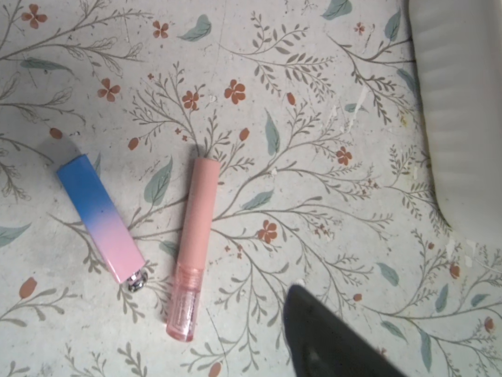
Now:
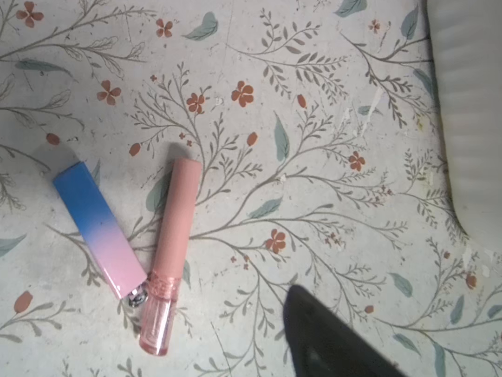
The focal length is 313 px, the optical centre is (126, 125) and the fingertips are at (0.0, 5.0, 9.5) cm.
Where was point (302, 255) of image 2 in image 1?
[292, 245]
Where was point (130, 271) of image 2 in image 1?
[130, 259]
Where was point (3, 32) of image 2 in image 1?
[9, 33]
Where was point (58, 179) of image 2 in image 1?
[61, 171]
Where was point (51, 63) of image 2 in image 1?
[54, 62]
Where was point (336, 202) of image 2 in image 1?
[325, 195]
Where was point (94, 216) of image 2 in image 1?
[95, 206]
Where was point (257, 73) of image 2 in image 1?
[249, 72]
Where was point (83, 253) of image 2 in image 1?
[85, 241]
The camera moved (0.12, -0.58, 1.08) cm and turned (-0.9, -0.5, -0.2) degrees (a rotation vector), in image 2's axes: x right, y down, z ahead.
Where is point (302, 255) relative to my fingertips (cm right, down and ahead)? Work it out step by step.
Match in image 1: (292, 245)
Lens distortion: small
Without the rotation = (292, 245) rotated by (0.9, 0.5, 0.2) degrees = (294, 241)
Shift in y = 241 − 255 = -14 px
Pixels from centre = 241 − 125 = 116 px
Depth = (focal length × move down − pixels from centre × move ahead) ÷ shift = (313 × (-0.58) − 116 × 1.08) ÷ (-14) = (-181.54 − 125.28) ÷ (-14) = -306.82 ÷ (-14) = 21.9 cm
Right of the camera ≈ 12.3 cm
Down from the camera ≈ 8.5 cm
Offset = (right, down, depth) − fingertips = (12.3, 8.5, 21.9) − (0.0, 5.0, 9.5) = (12.3, 3.5, 12.4) cm
Between the fingers? no
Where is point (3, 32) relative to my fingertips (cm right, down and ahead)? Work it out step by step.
Match in image 1: (9, 33)
Lens distortion: small
Without the rotation = (9, 33) rotated by (0.9, 0.5, 0.2) degrees = (12, 28)
Shift in x = 12 − 3 = 9 px, too small to triangulate
Depth ≈ 17.6 cm
Right of the camera ≈ -6.9 cm
Down from the camera ≈ -4.9 cm
Offset = (right, down, depth) − fingertips = (-6.9, -4.9, 17.6) − (0.0, 5.0, 9.5) = (-6.9, -9.9, 8.1) cm
Between the fingers? no
